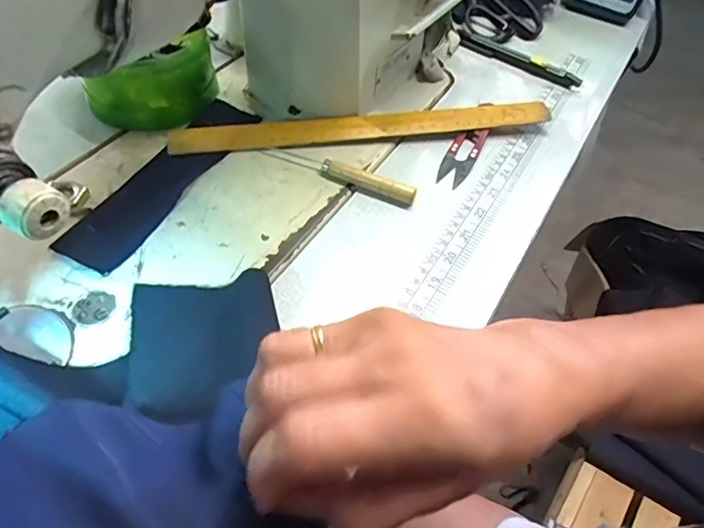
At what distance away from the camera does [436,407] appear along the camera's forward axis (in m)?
0.149

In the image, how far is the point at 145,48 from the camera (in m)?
0.220

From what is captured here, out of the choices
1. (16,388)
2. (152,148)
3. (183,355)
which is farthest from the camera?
(152,148)

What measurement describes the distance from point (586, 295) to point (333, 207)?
714 mm

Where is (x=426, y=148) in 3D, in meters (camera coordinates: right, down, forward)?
(0.060, -0.092, 0.401)

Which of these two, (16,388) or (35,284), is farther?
(35,284)

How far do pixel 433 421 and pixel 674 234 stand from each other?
0.882 metres

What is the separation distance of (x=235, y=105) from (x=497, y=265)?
9.68 inches

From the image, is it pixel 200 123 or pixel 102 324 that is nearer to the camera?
pixel 102 324

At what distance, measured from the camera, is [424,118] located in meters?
0.408

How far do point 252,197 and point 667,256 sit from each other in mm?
747

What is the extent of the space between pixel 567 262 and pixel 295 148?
3.615ft

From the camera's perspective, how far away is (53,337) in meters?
0.279

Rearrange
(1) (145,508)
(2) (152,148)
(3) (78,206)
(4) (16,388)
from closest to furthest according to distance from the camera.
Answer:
(1) (145,508)
(4) (16,388)
(3) (78,206)
(2) (152,148)

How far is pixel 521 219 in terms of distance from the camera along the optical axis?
39.1 centimetres

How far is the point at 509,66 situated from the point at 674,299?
497mm

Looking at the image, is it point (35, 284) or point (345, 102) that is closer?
point (35, 284)

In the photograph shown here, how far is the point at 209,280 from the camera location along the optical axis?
309 mm

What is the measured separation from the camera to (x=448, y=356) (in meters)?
0.170

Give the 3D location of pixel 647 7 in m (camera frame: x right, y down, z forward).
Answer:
(0.341, -0.296, 0.580)

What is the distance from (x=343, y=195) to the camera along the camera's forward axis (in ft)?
1.199

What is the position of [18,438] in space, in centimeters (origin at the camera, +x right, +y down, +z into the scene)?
(-10.4, 5.4, 15.7)

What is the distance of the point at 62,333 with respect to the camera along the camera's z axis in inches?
11.09
